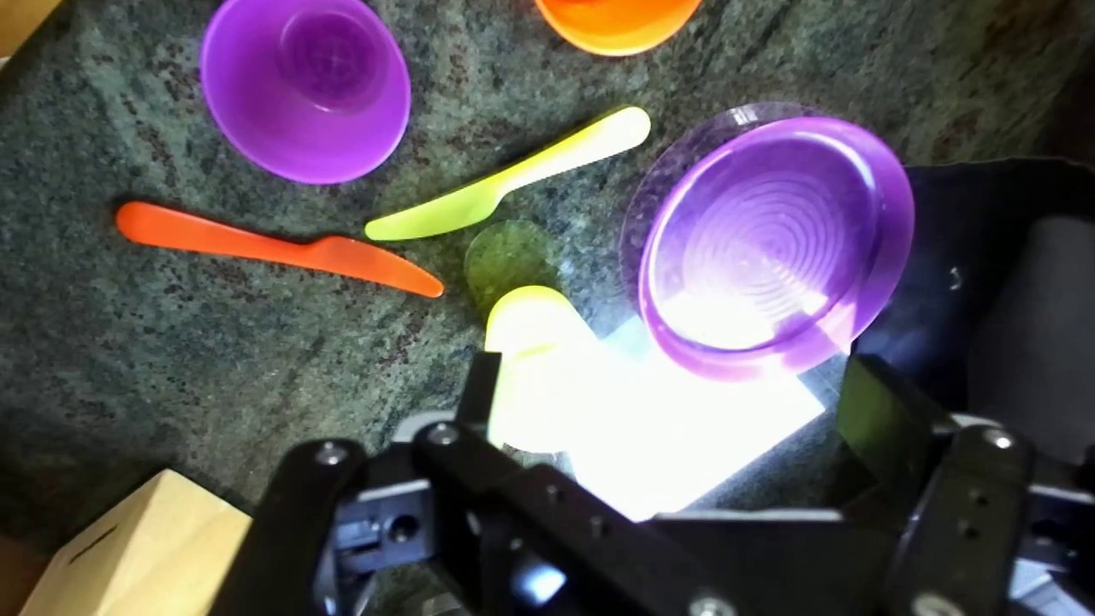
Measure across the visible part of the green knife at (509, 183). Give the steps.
Actual span ~ 16.9 cm
Endpoints: (383, 241), (650, 119)
Span in the image = sqrt((650 - 383)**2 + (241 - 119)**2) = 294 px
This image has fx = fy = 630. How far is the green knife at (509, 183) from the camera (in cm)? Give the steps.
Depth = focal length * actual span / span in the image = 630 * 16.9 / 294 = 36.2 cm
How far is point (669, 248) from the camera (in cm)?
40.2
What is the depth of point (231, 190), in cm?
33.8
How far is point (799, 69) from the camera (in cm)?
36.4
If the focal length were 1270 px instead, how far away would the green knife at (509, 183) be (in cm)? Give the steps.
Depth = focal length * actual span / span in the image = 1270 * 16.9 / 294 = 73.0 cm
